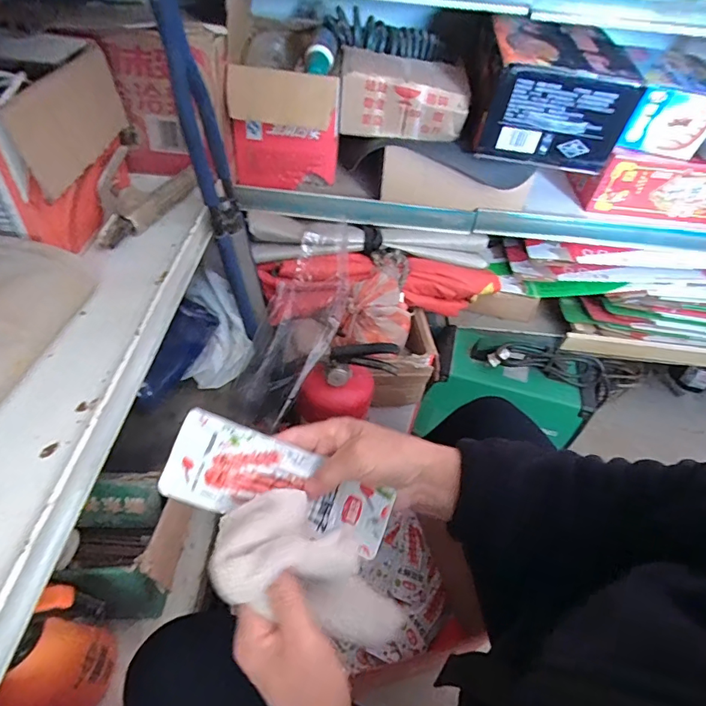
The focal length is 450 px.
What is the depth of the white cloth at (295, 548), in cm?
31.5
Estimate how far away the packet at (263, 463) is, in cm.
35.1
